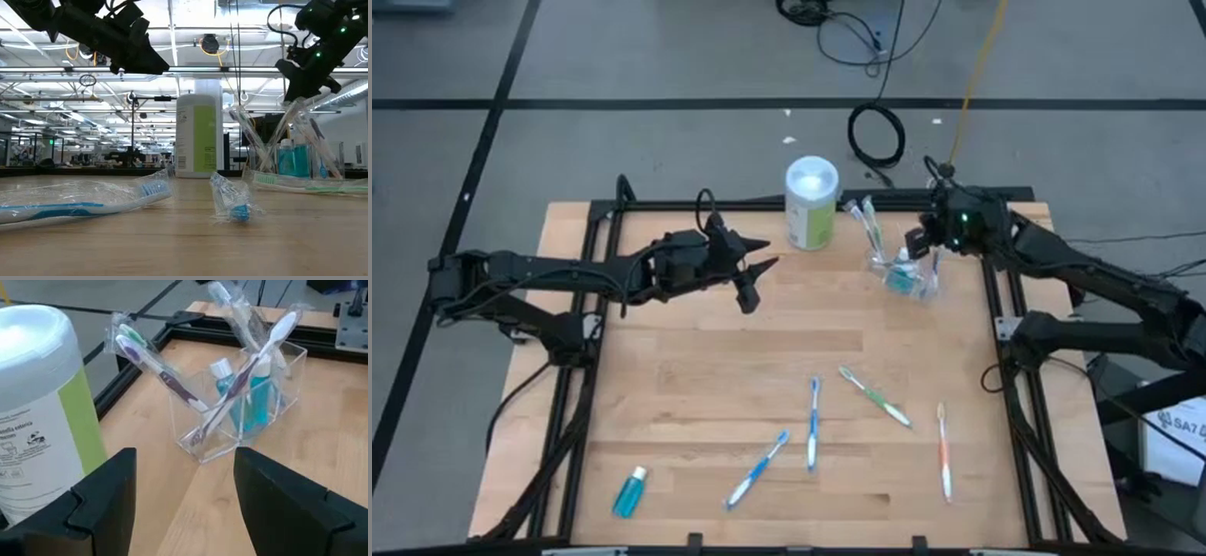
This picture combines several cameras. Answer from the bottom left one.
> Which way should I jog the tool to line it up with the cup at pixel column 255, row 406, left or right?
To grasp the cup at pixel column 255, row 406, the jaws have to slide right.
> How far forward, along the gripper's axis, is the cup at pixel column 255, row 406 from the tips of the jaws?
The remaining forward travel before the fingers are even with the cup at pixel column 255, row 406 is 0.287 m.
